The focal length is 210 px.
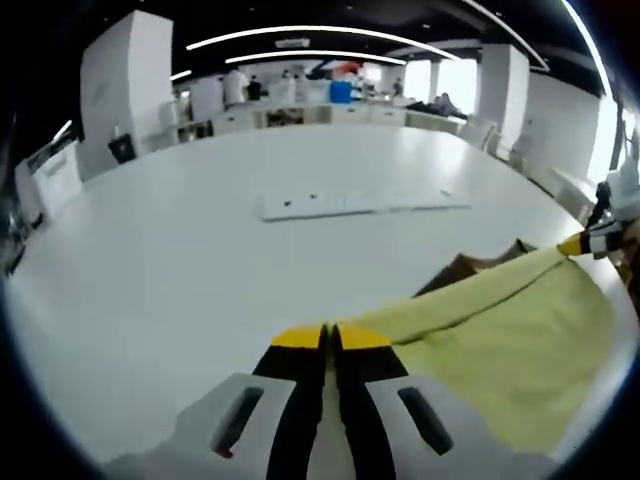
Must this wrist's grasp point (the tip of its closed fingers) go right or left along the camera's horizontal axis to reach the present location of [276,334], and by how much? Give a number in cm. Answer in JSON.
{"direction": "left", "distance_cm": 3.0}

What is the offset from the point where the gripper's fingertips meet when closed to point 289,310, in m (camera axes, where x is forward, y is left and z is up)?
(0.013, 0.023, -0.001)

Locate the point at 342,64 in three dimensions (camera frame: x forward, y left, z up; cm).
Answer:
(447.5, -40.7, 473.1)

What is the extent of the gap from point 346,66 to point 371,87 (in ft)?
3.537

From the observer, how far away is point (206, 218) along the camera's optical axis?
0.224m

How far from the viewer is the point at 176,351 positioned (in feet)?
0.331

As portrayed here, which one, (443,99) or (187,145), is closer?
(187,145)

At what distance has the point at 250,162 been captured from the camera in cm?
37.2

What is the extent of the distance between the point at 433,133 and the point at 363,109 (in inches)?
53.97

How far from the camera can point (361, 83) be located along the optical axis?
15.152 feet

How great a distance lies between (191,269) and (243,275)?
0.055 meters

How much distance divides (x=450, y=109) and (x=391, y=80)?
248.0cm

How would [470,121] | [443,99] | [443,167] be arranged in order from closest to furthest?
[443,167], [470,121], [443,99]

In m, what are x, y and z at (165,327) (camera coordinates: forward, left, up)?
(0.113, 0.122, -0.069)

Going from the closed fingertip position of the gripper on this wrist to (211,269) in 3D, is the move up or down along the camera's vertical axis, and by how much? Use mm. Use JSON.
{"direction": "up", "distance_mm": 21}

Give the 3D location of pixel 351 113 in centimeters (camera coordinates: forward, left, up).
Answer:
(181.6, -23.0, 118.3)

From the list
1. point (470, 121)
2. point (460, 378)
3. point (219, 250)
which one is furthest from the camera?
point (470, 121)

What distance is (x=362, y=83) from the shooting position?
459.3 cm

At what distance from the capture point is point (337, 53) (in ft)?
14.446

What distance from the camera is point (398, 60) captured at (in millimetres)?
4333

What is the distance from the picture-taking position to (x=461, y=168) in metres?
0.389

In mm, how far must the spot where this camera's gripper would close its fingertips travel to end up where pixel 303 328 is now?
23

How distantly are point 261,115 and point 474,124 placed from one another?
97.34 inches

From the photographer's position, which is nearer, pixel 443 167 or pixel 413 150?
pixel 443 167

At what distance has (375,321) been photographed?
4.75 inches

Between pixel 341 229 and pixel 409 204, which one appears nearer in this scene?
pixel 341 229

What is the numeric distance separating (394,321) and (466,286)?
6.2 centimetres
